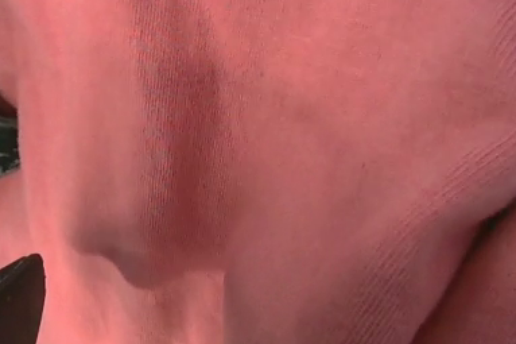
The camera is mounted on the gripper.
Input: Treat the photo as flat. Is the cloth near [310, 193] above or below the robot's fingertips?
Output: above
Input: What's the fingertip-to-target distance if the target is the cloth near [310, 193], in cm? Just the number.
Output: 6
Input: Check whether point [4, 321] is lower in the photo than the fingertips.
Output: yes
